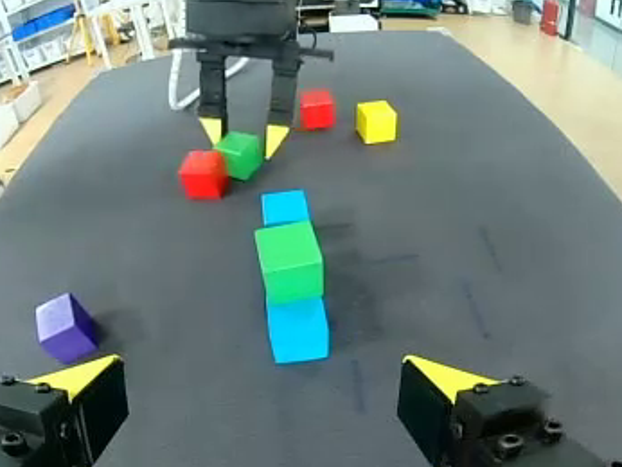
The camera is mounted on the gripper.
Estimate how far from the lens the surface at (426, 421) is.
0.086m from the camera.
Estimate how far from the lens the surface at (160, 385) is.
0.196m from the camera.
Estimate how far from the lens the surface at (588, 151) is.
1.675m from the camera.
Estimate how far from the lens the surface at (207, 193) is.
0.309m from the camera.
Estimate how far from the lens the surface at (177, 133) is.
0.397m from the camera.
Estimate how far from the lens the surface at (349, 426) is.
0.179m from the camera.
